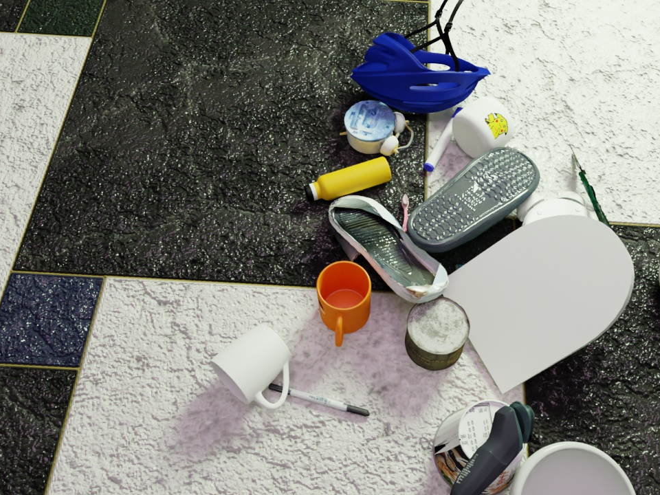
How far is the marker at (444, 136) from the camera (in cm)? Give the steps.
Opposite edges: (462, 107), (425, 171)
Real size across the line of sight ≈ 13.0 cm
Size in pixels = √((462 − 425)² + (171 − 107)²) = 74 px
Focal length ≈ 630 px
Depth = focal length × real size ÷ size in pixels = 630 × 13.0 ÷ 74 = 110.7 cm
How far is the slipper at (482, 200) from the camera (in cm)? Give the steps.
Opposite edges: (420, 247), (528, 157)
Real size across the line of sight ≈ 22.6 cm
Size in pixels = √((528 − 420)² + (247 − 157)²) = 141 px
Depth = focal length × real size ÷ size in pixels = 630 × 22.6 ÷ 141 = 101.0 cm
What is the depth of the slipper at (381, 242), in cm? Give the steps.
Opposite edges: (334, 200), (433, 299)
Real size across the line of sight ≈ 21.7 cm
Size in pixels = √((433 − 334)² + (299 − 200)²) = 140 px
Depth = focal length × real size ÷ size in pixels = 630 × 21.7 ÷ 140 = 97.7 cm
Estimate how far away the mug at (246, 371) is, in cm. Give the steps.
Opposite edges: (233, 341), (282, 404)
Real size across the line of sight ≈ 11.3 cm
Size in pixels = √((282 − 233)² + (404 − 341)²) = 80 px
Depth = focal length × real size ÷ size in pixels = 630 × 11.3 ÷ 80 = 89.0 cm
